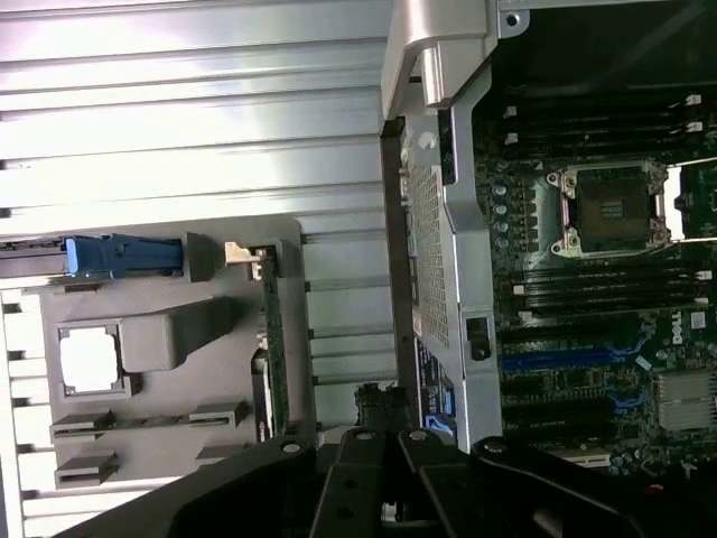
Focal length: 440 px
Q: To pick up the CPU socket, how wide is it across? Answer in cm. Reply in plain English.
A: Something like 8.4 cm.
Q: Along the viewing direction, how far away is the CPU socket? Answer in cm. Reply in plain English.
A: Approximately 35.0 cm.
